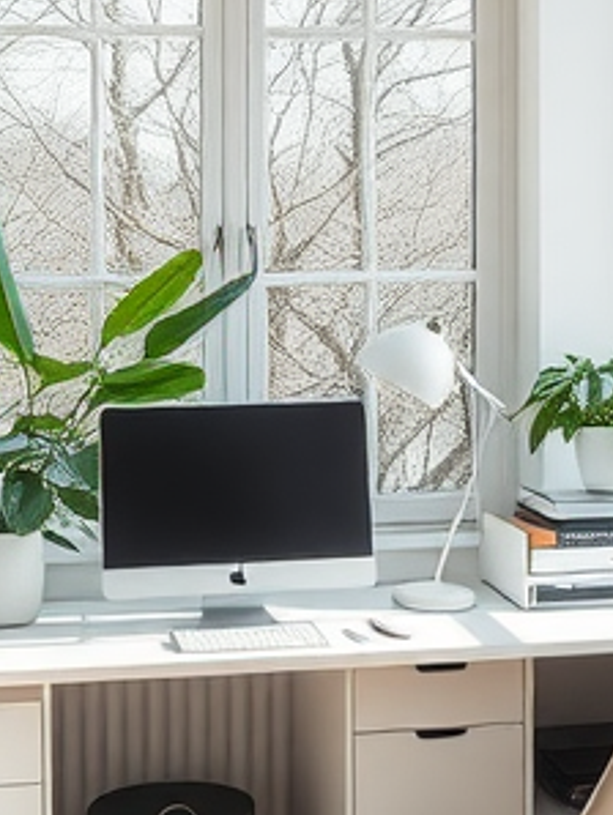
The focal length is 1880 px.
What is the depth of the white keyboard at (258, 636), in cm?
347.3
